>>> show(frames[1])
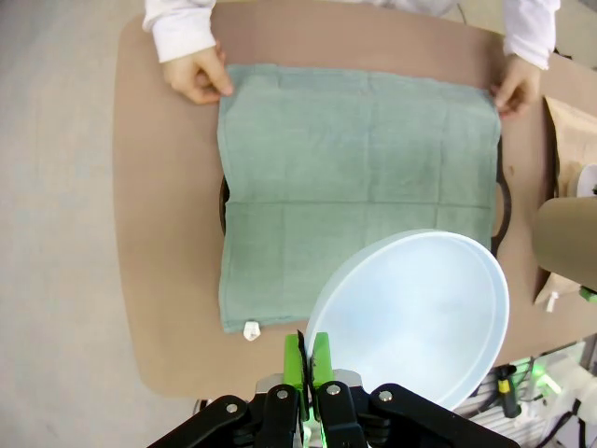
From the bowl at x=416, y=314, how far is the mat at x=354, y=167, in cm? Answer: approximately 29.6 cm
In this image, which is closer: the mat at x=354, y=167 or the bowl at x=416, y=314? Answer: the bowl
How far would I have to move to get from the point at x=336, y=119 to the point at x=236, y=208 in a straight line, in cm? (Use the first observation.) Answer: approximately 17.4 cm
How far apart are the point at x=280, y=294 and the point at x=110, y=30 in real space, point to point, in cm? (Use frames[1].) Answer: approximately 141.7 cm
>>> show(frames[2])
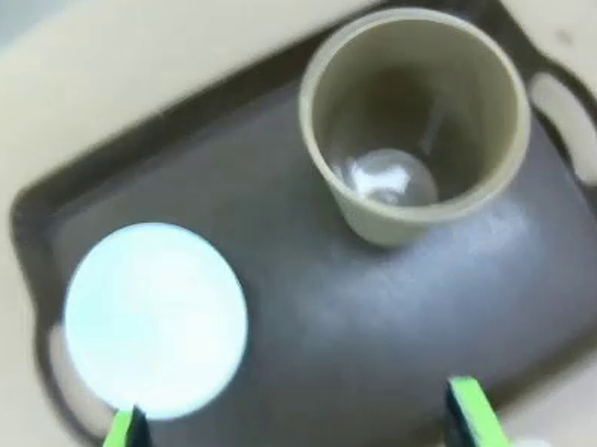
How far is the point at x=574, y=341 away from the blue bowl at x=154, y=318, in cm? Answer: approximately 27.8 cm
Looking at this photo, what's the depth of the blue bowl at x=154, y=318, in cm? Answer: approximately 34.5 cm
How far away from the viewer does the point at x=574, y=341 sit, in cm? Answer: approximately 33.1 cm
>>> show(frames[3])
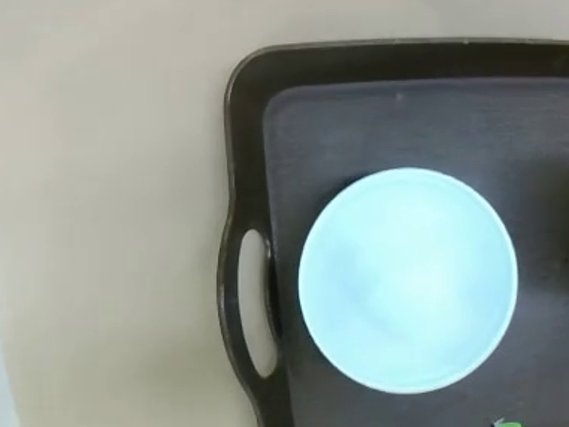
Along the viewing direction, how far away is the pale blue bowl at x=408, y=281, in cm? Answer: approximately 29.9 cm
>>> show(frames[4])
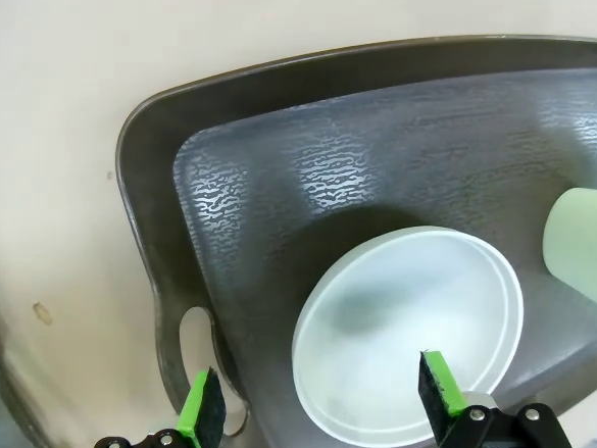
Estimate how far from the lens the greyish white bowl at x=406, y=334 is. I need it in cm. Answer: approximately 19.5 cm
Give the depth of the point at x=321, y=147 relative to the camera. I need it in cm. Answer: approximately 18.2 cm
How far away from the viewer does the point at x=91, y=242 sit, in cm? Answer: approximately 17.9 cm
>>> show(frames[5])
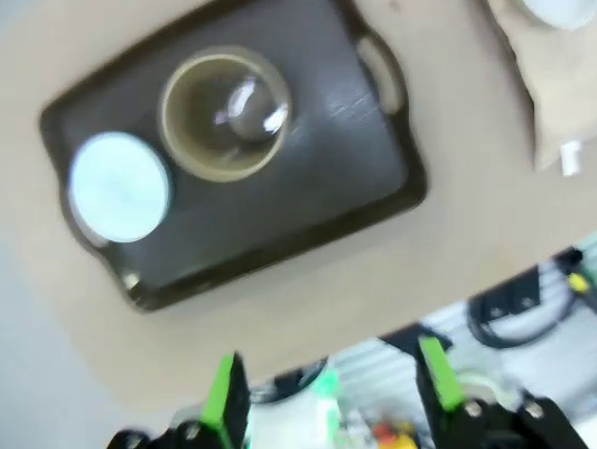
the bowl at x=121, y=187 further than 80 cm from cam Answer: no
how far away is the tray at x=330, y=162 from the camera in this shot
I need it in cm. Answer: approximately 43.5 cm
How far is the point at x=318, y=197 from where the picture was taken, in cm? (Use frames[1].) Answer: approximately 44.3 cm
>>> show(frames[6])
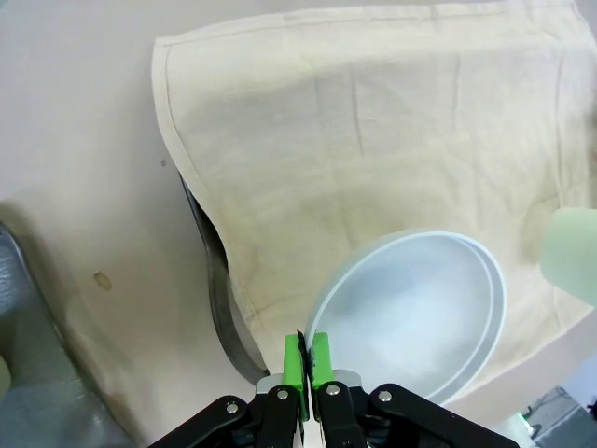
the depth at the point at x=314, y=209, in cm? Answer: approximately 21.4 cm
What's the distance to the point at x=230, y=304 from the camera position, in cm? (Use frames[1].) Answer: approximately 44.7 cm
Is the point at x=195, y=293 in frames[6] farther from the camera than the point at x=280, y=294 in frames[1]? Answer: no
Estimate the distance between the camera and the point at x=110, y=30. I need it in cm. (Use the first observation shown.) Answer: approximately 113.8 cm
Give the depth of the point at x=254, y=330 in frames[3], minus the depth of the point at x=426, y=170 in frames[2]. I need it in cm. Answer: -5.3 cm
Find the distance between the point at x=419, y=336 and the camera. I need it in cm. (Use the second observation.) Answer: approximately 34.8 cm
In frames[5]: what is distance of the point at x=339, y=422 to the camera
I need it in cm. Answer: approximately 68.3 cm
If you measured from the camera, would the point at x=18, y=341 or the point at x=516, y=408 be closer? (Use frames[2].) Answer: the point at x=516, y=408
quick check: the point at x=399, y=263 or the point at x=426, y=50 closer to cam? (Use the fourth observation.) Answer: the point at x=426, y=50
